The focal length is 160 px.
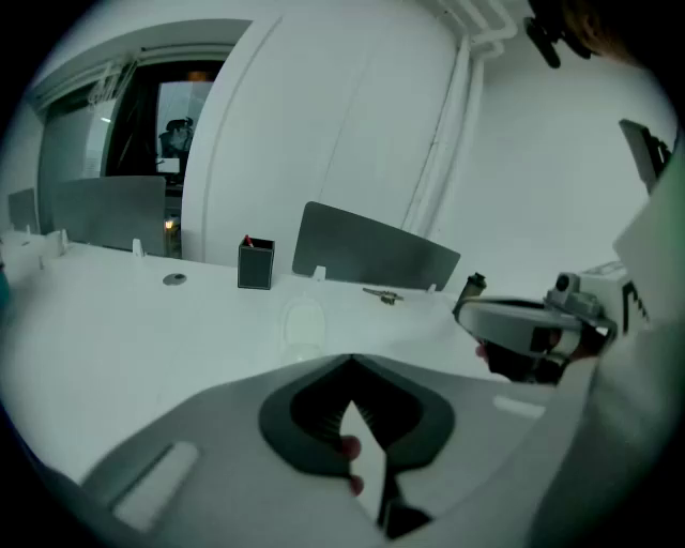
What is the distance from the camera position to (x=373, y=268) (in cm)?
59.1

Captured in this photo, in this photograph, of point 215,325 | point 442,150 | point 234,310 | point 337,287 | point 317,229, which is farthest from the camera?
point 442,150

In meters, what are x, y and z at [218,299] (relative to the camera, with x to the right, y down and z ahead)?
(-0.287, 0.058, 0.319)

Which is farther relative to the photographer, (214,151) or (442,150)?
(442,150)

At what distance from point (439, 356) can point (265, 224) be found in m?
0.748

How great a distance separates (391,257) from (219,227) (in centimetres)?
67.4

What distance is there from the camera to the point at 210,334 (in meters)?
0.239

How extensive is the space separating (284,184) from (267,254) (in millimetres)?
353

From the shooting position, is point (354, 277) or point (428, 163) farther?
point (428, 163)

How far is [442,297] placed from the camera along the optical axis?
0.796 meters

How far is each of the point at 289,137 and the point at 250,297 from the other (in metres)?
0.576

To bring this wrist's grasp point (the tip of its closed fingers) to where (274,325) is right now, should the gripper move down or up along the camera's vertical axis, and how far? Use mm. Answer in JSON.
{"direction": "down", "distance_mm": 56}

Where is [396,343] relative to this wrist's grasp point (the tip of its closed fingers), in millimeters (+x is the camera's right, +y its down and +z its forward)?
(131, 125, 278)

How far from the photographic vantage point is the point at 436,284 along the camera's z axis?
0.768m

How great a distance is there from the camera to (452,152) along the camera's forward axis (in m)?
0.704

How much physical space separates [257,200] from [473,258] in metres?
1.077

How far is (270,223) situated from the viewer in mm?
602

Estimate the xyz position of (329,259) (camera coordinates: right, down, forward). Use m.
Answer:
(-0.045, -0.048, 0.521)

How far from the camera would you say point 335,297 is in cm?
49.1

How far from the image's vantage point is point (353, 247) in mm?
527

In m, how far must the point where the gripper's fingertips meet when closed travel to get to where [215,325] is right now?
0.300

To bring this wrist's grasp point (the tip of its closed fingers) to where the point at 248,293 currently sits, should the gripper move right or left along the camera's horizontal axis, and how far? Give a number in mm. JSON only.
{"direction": "left", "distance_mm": 245}

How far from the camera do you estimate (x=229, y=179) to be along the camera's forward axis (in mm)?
466

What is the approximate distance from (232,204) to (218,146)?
0.226m

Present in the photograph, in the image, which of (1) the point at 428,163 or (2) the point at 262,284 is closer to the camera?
(2) the point at 262,284

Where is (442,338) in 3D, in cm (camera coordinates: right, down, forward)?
(32.0, 20.8, 45.1)

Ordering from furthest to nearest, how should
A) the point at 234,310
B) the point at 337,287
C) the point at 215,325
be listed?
the point at 337,287 > the point at 234,310 > the point at 215,325
